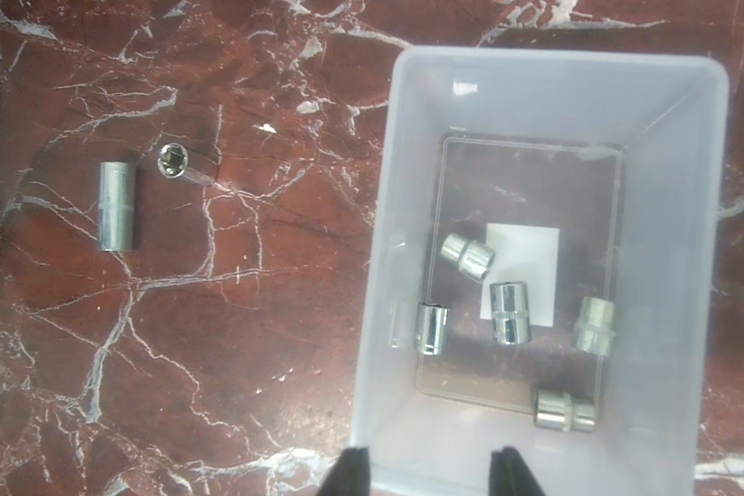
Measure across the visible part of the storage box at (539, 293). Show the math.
Physical span ≈ 10.9 cm
Edges: (368, 278), (708, 308)
Span in pixels = √((708 - 368)² + (308 - 278)²) = 341 px
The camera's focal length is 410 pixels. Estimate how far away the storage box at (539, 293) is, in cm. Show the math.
Depth = focal length × physical span / span in pixels = 410 × 10.9 / 341 = 13.1 cm
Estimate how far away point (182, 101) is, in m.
0.243
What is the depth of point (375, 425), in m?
0.153
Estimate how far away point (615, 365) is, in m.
0.187
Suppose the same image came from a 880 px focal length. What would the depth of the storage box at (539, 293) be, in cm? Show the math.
Depth = focal length × physical span / span in pixels = 880 × 10.9 / 341 = 28.1 cm
